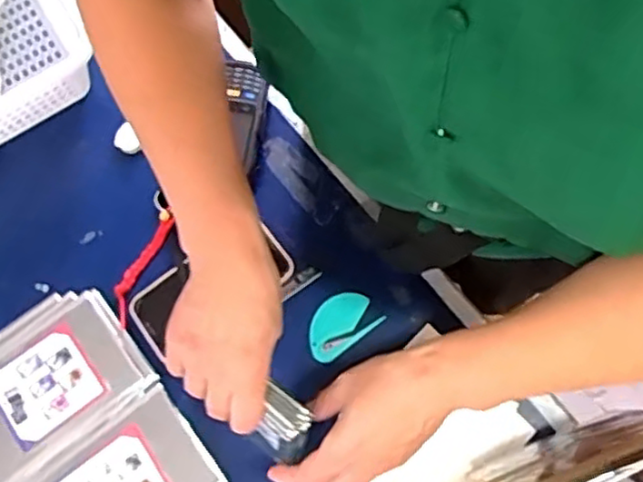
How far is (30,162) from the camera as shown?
71.4 cm

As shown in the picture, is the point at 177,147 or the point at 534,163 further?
the point at 177,147

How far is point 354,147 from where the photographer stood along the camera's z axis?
0.415m

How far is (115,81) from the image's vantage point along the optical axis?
401 millimetres

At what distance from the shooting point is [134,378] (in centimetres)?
63.9

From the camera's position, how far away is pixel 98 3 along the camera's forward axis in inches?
15.09

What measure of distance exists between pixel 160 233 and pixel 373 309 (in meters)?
0.227

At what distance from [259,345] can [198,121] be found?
15.7 centimetres

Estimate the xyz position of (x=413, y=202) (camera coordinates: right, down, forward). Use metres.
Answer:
(0.053, -0.024, 0.385)

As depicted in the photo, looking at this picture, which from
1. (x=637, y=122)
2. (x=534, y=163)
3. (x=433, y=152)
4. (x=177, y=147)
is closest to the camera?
(x=637, y=122)

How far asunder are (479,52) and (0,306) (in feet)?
1.947

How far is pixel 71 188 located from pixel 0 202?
79 mm

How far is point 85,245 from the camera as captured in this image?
685 mm

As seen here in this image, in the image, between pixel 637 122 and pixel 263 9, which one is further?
pixel 263 9

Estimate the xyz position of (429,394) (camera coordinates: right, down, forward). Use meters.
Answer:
(0.071, 0.098, 0.452)

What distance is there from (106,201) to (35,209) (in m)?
0.076

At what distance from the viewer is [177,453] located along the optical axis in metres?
0.621

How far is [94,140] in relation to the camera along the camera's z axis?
0.708m

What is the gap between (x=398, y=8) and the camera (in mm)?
243

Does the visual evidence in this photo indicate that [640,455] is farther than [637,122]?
Yes

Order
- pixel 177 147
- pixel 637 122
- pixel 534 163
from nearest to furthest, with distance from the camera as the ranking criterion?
pixel 637 122 < pixel 534 163 < pixel 177 147

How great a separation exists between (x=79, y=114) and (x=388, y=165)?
47.0 cm

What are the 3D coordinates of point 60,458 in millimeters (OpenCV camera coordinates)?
(-230, 188, 609)
